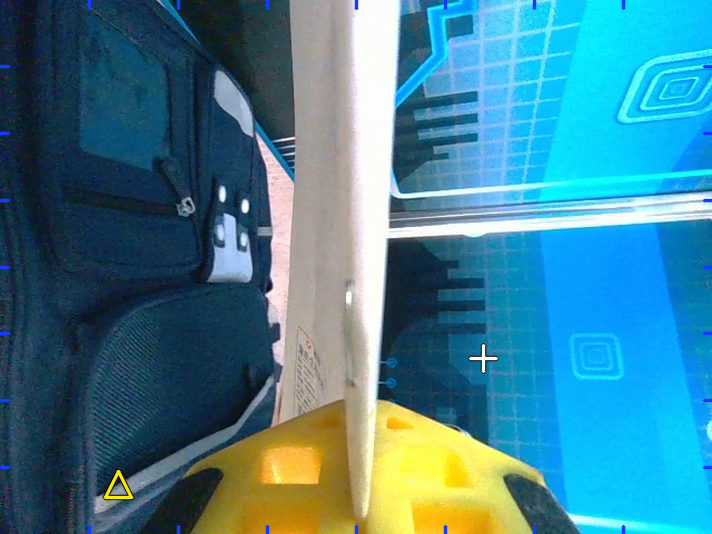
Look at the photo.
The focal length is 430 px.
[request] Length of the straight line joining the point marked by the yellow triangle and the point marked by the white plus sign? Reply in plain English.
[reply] My estimate is 63.6 cm.
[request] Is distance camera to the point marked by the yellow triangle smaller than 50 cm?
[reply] Yes
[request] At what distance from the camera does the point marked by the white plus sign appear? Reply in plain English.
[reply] The point marked by the white plus sign sits about 76.3 cm away.
